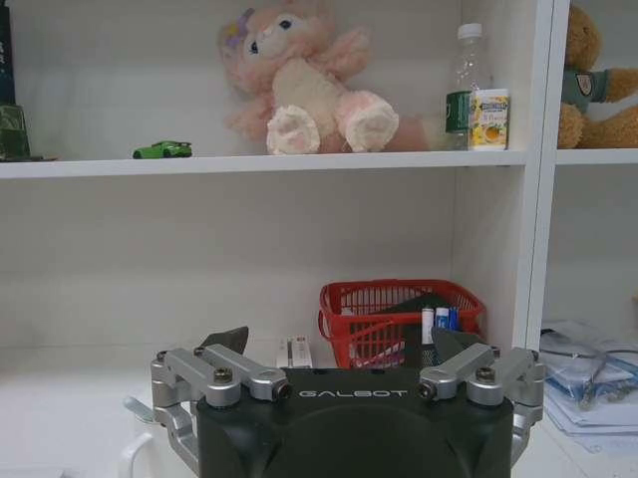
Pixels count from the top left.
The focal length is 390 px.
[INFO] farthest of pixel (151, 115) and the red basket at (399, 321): Pixel (151, 115)
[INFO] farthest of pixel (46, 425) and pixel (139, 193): Pixel (139, 193)
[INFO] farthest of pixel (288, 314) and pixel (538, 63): Pixel (288, 314)
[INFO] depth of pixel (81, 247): 73 cm
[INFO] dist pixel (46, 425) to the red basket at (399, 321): 50 cm
